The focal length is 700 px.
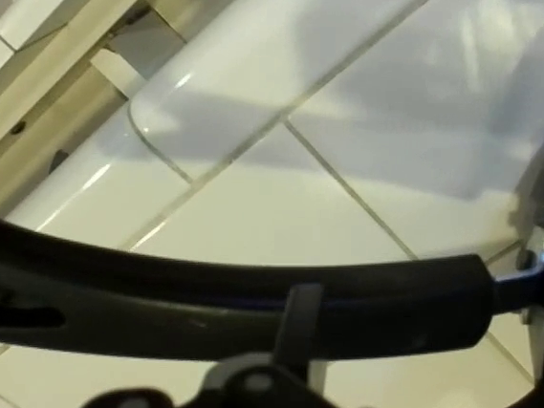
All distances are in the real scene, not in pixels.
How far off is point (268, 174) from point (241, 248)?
41mm

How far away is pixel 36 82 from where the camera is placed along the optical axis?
41.7 centimetres

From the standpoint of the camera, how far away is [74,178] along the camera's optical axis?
0.317 m

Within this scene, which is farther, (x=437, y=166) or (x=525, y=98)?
(x=437, y=166)

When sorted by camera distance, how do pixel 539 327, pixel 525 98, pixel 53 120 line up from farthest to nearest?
pixel 53 120 → pixel 525 98 → pixel 539 327

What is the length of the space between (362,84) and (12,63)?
19.7 centimetres

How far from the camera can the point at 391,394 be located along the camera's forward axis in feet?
1.135

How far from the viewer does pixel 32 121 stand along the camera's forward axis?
471mm

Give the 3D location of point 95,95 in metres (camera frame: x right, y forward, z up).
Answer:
(-0.105, 0.452, 0.066)

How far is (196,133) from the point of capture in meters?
0.291

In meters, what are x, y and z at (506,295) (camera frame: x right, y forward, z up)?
(0.074, 0.212, -0.029)

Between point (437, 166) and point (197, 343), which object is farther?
point (437, 166)

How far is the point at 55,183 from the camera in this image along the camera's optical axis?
0.324 meters

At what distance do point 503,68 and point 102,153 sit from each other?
0.167 metres

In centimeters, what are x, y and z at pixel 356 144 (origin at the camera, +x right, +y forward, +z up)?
(3.4, 28.1, 2.4)

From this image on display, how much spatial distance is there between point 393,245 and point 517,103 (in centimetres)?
8.2

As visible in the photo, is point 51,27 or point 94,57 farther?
point 94,57

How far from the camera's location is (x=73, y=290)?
0.192 m

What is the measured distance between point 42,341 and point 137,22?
272 millimetres

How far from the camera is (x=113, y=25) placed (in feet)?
1.286

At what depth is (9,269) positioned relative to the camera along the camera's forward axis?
191mm

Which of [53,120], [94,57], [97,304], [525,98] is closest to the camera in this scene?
[97,304]

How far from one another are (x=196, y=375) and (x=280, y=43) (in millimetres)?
180
